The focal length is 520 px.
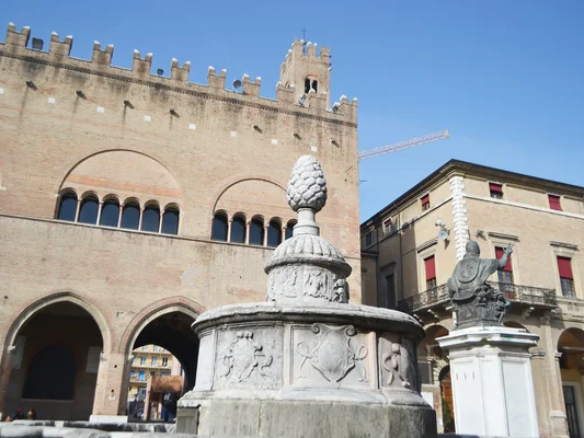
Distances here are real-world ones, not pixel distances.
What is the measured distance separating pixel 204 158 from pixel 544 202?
1502 centimetres

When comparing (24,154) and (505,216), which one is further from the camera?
(505,216)

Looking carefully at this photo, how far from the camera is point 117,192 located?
17757 millimetres

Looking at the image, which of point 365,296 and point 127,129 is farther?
point 365,296

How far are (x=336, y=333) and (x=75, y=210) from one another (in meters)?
14.5

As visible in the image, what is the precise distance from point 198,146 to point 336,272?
45.0ft

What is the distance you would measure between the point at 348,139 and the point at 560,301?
10749 mm

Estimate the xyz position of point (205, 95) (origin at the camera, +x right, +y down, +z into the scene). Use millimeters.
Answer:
(-3332, -4745, 20000)

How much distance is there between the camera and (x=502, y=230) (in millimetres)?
21788

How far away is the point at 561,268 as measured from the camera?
72.6ft

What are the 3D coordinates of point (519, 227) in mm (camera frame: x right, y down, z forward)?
(9653, 347, 22140)

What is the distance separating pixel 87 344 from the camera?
19.1 metres

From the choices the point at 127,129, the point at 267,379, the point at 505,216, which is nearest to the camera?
the point at 267,379

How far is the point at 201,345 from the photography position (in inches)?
226

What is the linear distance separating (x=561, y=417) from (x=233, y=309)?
1784 centimetres

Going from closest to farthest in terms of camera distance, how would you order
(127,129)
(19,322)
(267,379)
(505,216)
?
(267,379)
(19,322)
(127,129)
(505,216)

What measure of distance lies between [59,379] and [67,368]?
17.2 inches

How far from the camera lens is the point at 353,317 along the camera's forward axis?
5166 millimetres

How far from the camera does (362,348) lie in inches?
205

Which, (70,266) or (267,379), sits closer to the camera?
(267,379)

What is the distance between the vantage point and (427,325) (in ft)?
72.1

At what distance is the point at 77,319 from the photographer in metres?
19.3

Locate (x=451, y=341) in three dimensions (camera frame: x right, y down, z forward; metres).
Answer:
(2.37, 1.81, 7.72)
